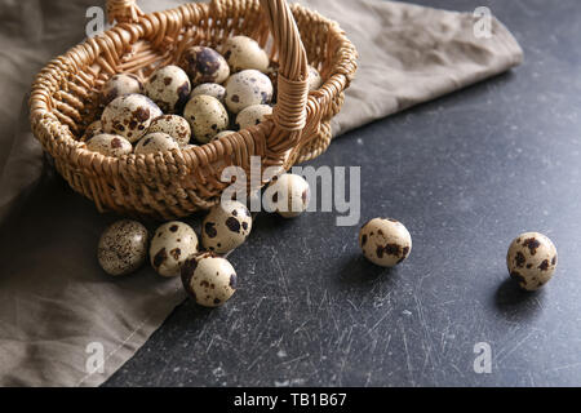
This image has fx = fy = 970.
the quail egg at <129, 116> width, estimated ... 2.6 centimetres
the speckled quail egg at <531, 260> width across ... 2.6 centimetres
